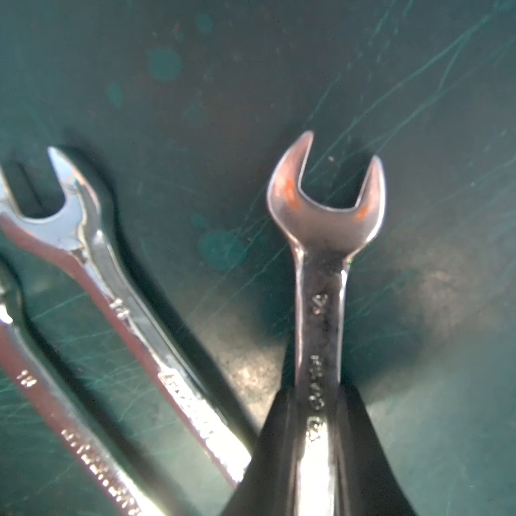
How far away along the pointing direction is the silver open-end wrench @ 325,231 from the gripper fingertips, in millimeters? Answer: Approximately 9 mm
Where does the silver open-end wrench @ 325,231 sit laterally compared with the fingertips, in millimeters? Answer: 6 mm right
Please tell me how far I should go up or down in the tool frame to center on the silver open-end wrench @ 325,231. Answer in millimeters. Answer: 57 mm up
